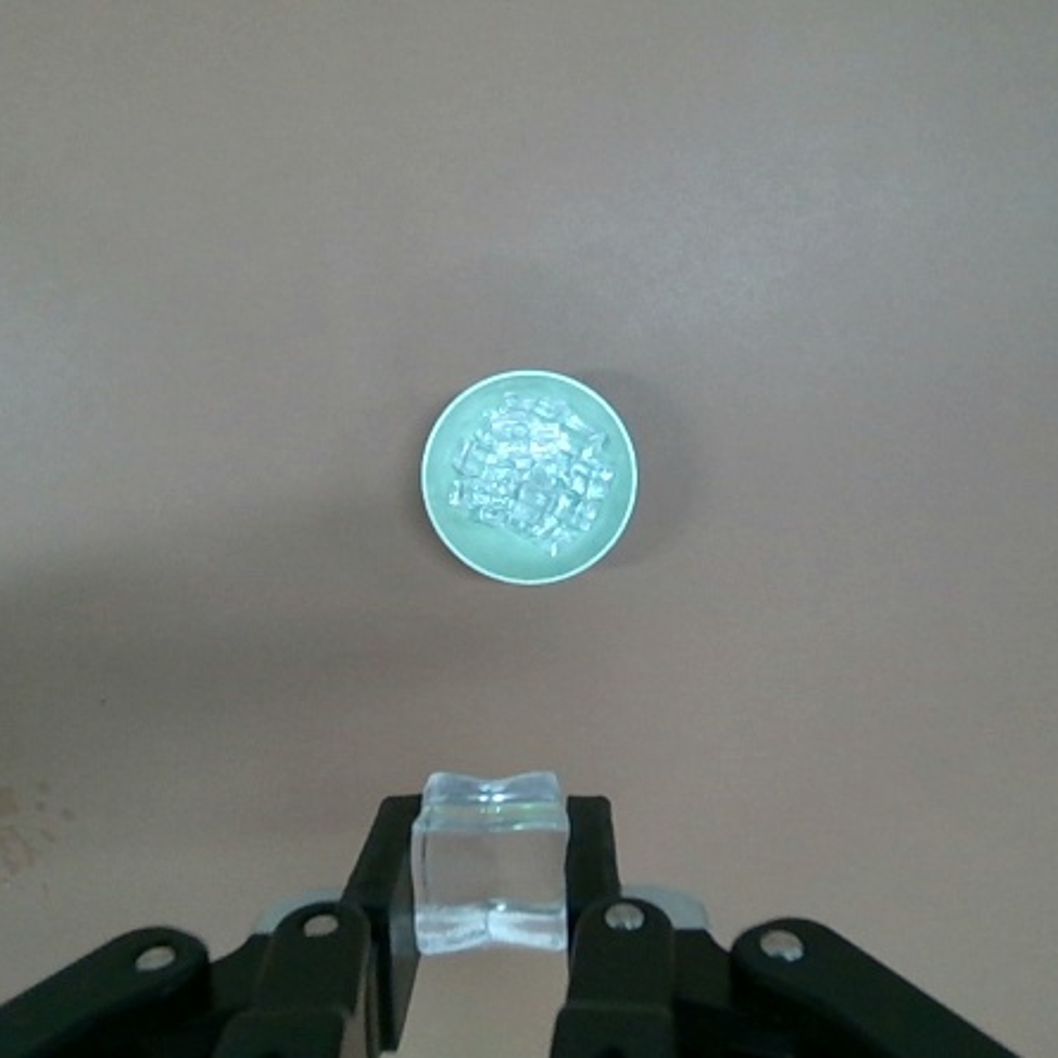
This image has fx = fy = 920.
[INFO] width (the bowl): 13.7 cm.
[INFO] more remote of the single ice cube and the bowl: The bowl.
